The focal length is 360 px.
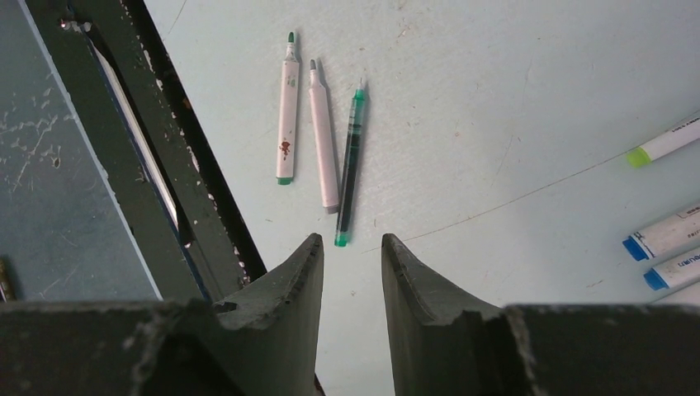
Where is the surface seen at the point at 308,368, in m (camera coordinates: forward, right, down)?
(0.113, -0.014, 0.054)

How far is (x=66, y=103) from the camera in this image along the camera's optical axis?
1.211ft

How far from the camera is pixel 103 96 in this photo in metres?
0.345

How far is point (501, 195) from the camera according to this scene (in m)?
0.228

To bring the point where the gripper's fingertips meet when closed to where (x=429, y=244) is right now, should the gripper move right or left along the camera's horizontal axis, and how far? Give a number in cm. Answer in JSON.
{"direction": "right", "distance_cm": 5.5}

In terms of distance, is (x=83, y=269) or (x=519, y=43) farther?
(x=83, y=269)

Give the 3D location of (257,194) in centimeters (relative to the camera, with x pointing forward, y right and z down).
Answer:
(30.2, -8.1, -0.4)

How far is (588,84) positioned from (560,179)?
0.055 m

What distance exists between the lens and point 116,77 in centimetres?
33.7

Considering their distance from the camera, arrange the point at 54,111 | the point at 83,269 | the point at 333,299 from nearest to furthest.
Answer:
the point at 333,299 → the point at 54,111 → the point at 83,269

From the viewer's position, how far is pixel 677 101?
185 mm

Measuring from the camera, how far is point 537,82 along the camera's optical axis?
0.207 meters

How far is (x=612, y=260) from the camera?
21.1cm

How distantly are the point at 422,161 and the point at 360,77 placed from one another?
0.239ft

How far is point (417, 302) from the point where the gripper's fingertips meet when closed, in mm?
72

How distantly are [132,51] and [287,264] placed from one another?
1.056 feet

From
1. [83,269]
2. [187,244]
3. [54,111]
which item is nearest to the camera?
[187,244]

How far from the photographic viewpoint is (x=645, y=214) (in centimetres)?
20.0

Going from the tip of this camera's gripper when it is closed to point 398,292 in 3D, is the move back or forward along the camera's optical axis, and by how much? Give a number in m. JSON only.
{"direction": "back", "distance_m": 0.047}

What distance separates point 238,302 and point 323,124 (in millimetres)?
193

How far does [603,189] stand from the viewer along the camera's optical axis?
205mm

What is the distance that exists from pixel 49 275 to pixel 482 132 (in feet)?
1.755

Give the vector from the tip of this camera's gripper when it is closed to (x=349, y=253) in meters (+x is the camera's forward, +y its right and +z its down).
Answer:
(0.129, -0.002, 0.025)

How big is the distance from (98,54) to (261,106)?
19.4 cm

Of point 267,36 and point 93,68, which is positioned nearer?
point 267,36

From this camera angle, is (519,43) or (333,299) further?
(333,299)

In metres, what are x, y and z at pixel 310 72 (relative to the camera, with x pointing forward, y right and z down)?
(0.255, -0.030, -0.091)
